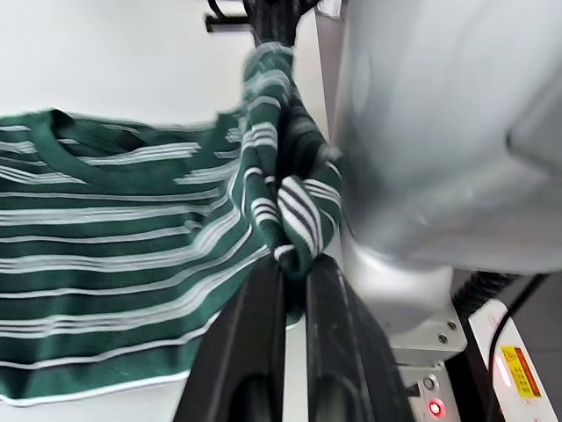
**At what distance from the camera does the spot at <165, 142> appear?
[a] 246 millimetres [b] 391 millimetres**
a

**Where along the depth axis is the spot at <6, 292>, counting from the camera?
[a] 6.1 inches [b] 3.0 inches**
a

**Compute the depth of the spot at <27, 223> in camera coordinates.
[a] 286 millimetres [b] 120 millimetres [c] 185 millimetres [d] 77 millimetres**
c

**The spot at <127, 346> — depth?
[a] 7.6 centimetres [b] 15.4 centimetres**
b

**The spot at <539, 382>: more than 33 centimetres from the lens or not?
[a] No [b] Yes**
b

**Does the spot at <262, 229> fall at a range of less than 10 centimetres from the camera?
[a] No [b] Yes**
b

